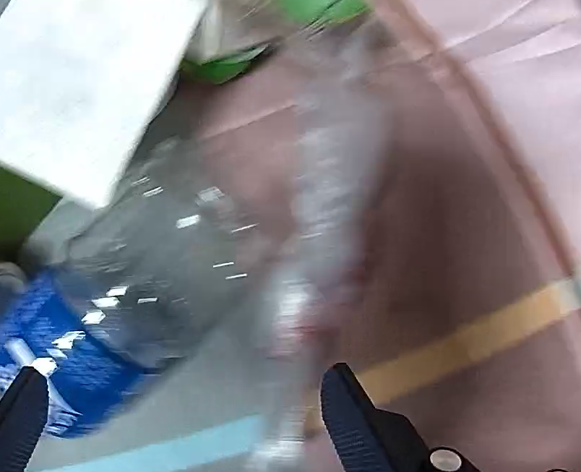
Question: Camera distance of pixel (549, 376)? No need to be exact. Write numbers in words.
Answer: one hundred sixty-five millimetres

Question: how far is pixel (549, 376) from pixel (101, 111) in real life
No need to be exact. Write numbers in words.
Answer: two hundred twenty-four millimetres

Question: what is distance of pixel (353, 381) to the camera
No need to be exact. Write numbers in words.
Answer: one hundred four millimetres

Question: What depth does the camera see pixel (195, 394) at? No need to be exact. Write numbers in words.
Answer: one hundred eighty-four millimetres

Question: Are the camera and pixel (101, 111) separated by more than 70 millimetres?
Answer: yep

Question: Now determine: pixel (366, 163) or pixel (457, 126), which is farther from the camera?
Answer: pixel (457, 126)

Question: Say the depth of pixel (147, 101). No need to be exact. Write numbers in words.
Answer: one hundred sixty-eight millimetres

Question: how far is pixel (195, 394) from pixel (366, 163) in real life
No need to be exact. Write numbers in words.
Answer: one hundred twenty-one millimetres

